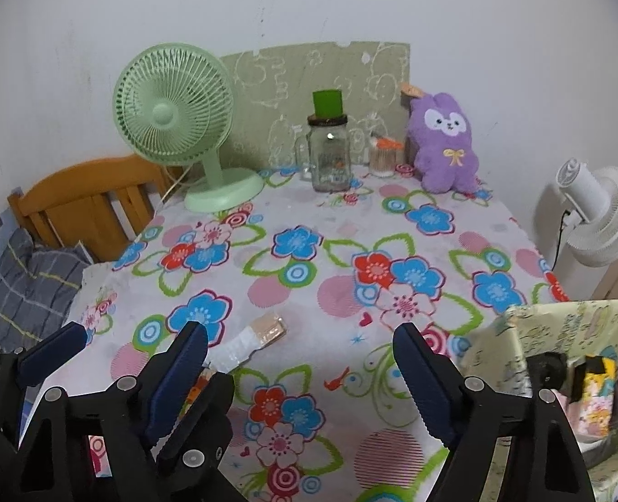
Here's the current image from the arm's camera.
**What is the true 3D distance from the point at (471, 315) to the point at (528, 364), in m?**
0.112m

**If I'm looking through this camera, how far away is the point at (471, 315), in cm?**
27.3cm

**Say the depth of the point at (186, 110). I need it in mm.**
349mm

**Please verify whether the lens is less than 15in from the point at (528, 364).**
yes

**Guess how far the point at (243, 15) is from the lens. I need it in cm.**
41.4cm

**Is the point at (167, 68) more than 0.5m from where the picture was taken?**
no

